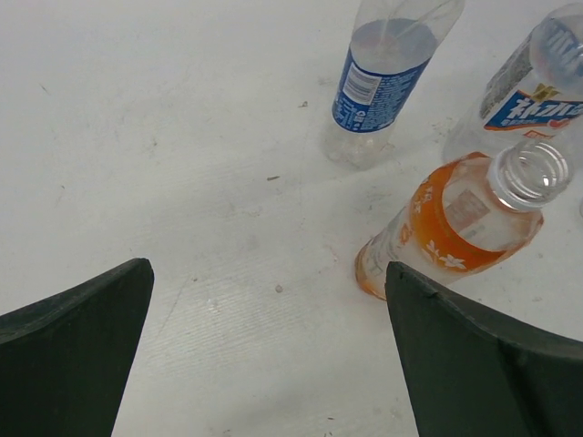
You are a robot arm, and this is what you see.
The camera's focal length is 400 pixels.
Input: How far into the scene is the surface at [181, 176], counting from the camera? No need to be exact. Tell me briefly.
Output: Measured from the camera, the surface at [181, 176] is 385 millimeters away.
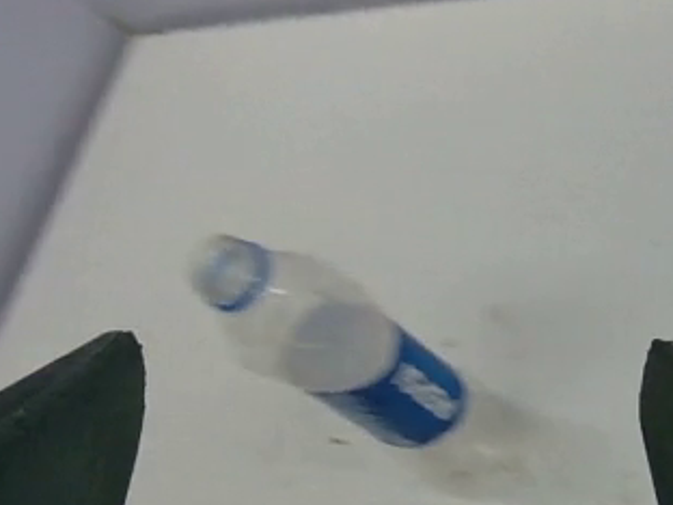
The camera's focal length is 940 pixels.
Input: How far into the scene is the surface at [572, 380], counting from the camera? No need to be exact. Tell me briefly.
Output: Measured from the camera, the surface at [572, 380] is 523 millimeters away.
